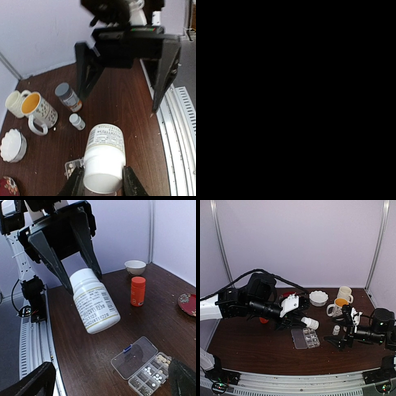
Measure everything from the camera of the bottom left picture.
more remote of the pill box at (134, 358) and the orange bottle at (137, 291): The orange bottle.
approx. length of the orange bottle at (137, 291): 11.7cm.
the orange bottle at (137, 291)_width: 5.4cm.
